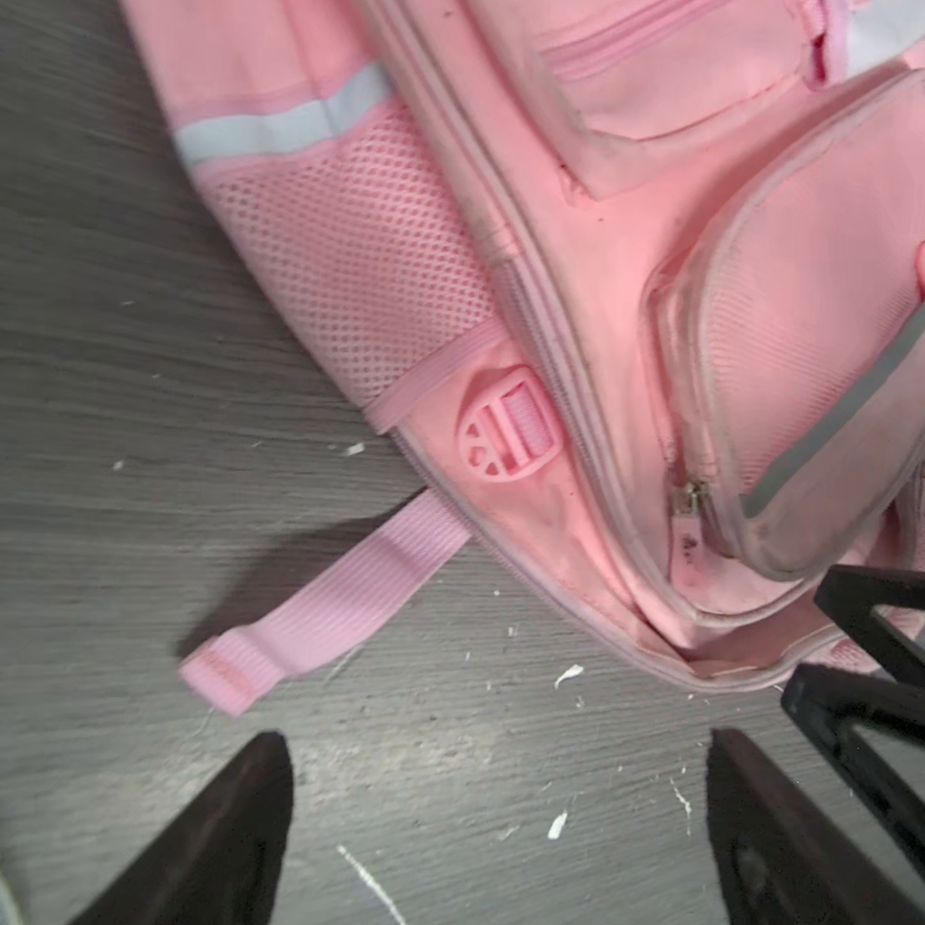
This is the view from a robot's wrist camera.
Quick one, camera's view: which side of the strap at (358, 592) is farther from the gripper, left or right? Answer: left
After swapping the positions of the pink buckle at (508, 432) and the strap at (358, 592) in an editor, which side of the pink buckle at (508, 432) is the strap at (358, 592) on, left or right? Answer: right
